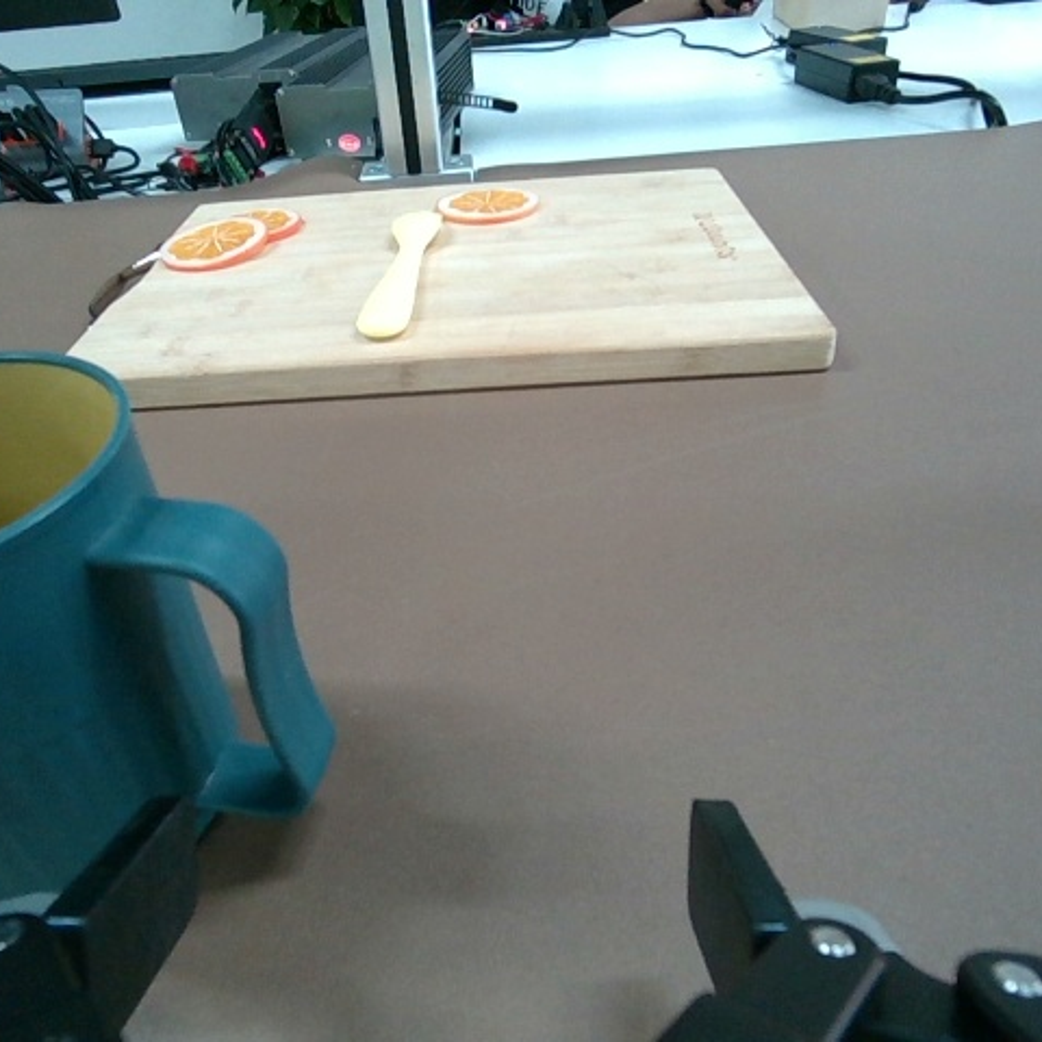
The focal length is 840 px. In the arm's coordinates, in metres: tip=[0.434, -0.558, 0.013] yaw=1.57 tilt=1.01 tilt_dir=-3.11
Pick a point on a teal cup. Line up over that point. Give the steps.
Teal cup: pixel (7, 682)
Spot straight below the gripper: (452, 904)
Offset right in the image ≈ -0.068 m
Offset up in the image ≈ 0.003 m
Image right, in the arm's axes = (cos(yaw), sin(yaw)) = (cos(1.57), sin(1.57)) = (0.001, 1.000)
Image up, in the arm's axes = (-sin(yaw), cos(yaw)) = (-1.000, 0.001)
Move = offset right × image right + offset up × image up = -0.068 × (0.001, 1.000) + 0.003 × (-1.000, 0.001) = (-0.003, -0.068) m
Goal = tip + move = (0.434, -0.558) + (-0.003, -0.068) = (0.431, -0.626) m
Distance to move = √((-0.003)² + (-0.068)²) = 0.068 m
Lined up before moving (within 0.02 m)? 0.068 ≥ 0.02, so no
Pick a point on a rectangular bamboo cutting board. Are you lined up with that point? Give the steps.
Rectangular bamboo cutting board: pixel (641, 276)
Spot straight below the gripper: (452, 904)
Offset right in the image ≈ 0.082 m
Offset up in the image ≈ 0.290 m
Image right, in the arm's axes = (cos(yaw), sin(yaw)) = (cos(1.57), sin(1.57)) = (0.001, 1.000)
Image up, in the arm's axes = (-sin(yaw), cos(yaw)) = (-1.000, 0.001)
Move = offset right × image right + offset up × image up = 0.082 × (0.001, 1.000) + 0.290 × (-1.000, 0.001) = (-0.290, 0.082) m
Goal = tip + move = (0.434, -0.558) + (-0.290, 0.082) = (0.144, -0.476) m
Distance to move = √((-0.290)² + 0.082²) = 0.301 m
Lined up (within 0.02 m)? 0.301 ≥ 0.02, so no
